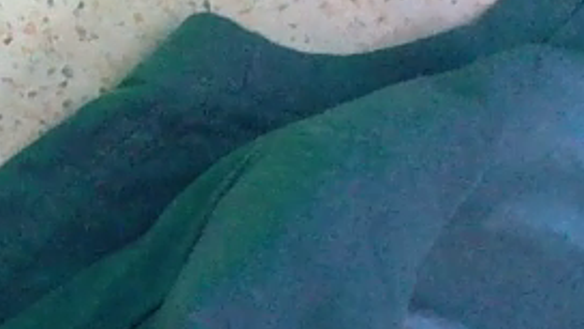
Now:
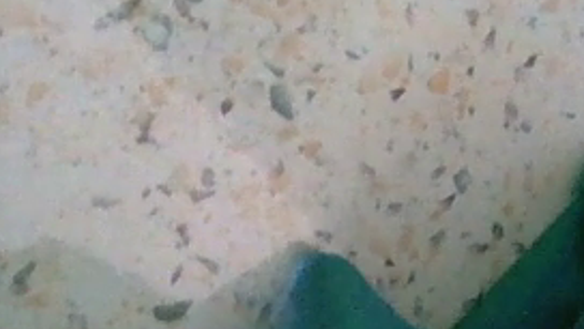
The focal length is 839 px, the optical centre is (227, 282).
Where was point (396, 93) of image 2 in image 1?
[7, 41]
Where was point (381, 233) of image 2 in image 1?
[30, 108]
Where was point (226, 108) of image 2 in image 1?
out of view
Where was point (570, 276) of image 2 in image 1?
[155, 100]
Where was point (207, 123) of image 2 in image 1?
out of view
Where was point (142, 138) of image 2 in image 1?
out of view
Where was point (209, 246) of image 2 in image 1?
out of view
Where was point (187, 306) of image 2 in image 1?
out of view
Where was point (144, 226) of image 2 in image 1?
out of view
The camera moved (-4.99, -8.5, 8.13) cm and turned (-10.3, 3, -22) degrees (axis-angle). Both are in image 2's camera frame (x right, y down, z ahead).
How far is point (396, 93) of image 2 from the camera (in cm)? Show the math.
Match in image 1: (7, 41)
Lens distortion: small
Without the rotation = (7, 41) rotated by (10.3, -3, 22) degrees = (88, -216)
Parallax in y = -216 − 93 = -309 px
Pixels from centre = -216 − 282 = -498 px
Depth = (focal length × move down − pixels from centre × move ahead) ÷ parallax = (839 × (-8.5) − (-498) × 8.13) ÷ (-309) = (-7131.5 − (-4048.74)) ÷ (-309) = -3082.76 ÷ (-309) = 10.0 cm
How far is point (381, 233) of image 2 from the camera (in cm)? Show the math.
Match in image 1: (30, 108)
Lens distortion: small
Without the rotation = (30, 108) rotated by (10.3, -3, 22) degrees = (86, -133)
Parallax in y = -133 − 233 = -366 px
Pixels from centre = -133 − 282 = -415 px
Depth = (focal length × move down − pixels from centre × move ahead) ÷ parallax = (839 × (-8.5) − (-415) × 8.13) ÷ (-366) = (-7131.5 − (-3373.95)) ÷ (-366) = -3757.55 ÷ (-366) = 10.3 cm
